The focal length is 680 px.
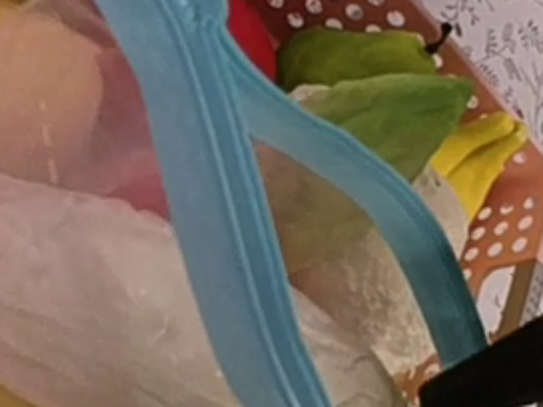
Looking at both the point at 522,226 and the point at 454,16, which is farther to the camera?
the point at 454,16

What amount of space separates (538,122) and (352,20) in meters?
0.24

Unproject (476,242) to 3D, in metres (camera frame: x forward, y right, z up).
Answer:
(0.357, 0.110, -0.022)

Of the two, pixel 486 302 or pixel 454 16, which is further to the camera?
pixel 454 16

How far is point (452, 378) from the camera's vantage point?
0.425 ft

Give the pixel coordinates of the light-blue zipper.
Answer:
(208, 200)

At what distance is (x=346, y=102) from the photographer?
7.97 inches

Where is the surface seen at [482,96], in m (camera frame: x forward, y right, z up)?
(0.328, 0.105, 0.054)

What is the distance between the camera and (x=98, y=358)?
0.12 m

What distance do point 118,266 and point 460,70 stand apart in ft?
0.82

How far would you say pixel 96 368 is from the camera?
11.9cm

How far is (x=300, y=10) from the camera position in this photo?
33.9cm

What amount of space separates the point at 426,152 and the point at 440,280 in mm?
60

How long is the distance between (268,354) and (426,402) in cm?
5.0

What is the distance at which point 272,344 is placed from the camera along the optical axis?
0.314 ft

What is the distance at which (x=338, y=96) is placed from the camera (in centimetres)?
20.7

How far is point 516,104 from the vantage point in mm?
486
